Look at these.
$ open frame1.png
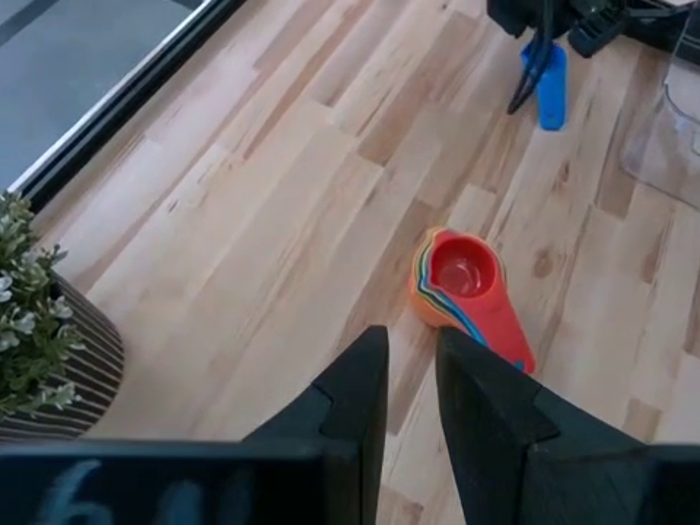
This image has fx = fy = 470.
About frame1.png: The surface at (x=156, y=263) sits 46 cm from the camera.
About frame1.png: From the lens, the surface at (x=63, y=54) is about 170 cm away.
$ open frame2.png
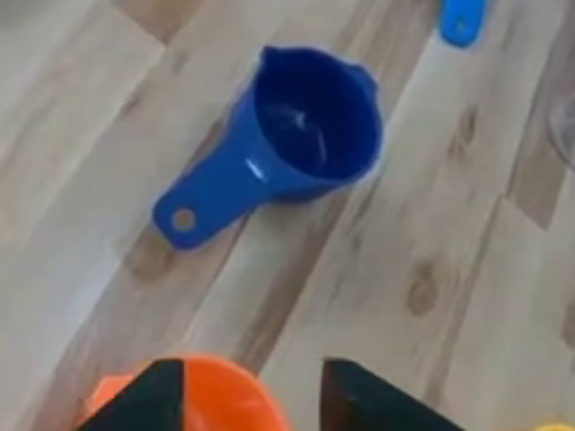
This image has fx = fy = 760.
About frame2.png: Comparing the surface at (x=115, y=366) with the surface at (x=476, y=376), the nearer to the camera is the surface at (x=115, y=366).
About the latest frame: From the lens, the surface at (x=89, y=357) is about 33 cm away.
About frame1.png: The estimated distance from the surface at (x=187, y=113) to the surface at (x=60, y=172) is 14 cm.
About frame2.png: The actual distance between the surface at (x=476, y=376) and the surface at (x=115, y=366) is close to 22 cm.
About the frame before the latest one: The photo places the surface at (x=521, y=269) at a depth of 48 cm.
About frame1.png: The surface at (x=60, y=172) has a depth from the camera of 49 cm.
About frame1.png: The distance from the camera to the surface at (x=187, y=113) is 54 cm.
